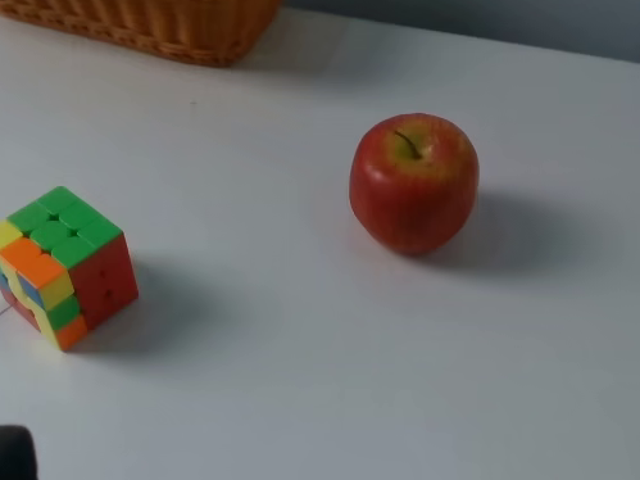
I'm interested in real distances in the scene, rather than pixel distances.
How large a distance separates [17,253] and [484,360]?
26.2 centimetres

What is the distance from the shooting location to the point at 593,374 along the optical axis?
0.444m

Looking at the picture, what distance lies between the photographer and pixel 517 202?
531 millimetres

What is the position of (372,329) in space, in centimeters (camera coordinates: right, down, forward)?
(3.1, 5.2, 45.6)

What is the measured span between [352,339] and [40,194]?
0.230m

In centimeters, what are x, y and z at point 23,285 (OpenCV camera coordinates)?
(-15.5, 2.4, 41.0)

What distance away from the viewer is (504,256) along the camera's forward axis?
1.637 ft

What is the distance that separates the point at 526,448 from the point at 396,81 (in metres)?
0.311

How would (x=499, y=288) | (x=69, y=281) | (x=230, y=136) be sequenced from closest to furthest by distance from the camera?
(x=69, y=281), (x=499, y=288), (x=230, y=136)

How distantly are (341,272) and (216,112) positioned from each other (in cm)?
17.5

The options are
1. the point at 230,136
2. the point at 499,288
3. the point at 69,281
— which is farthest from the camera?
the point at 230,136

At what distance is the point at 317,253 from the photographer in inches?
19.39

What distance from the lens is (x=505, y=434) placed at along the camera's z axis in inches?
16.40

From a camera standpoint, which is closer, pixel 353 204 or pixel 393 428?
pixel 393 428

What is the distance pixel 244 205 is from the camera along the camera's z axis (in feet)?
1.698

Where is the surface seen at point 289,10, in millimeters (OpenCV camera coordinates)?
(-26, -195, 670)

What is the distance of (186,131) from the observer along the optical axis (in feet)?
1.850

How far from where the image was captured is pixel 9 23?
638 millimetres

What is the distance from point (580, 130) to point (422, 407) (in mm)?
271

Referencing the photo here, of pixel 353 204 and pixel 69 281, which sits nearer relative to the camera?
pixel 69 281

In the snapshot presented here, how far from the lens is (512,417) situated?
0.423 m

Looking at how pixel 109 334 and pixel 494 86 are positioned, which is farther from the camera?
pixel 494 86

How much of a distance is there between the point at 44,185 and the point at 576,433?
1.194 ft
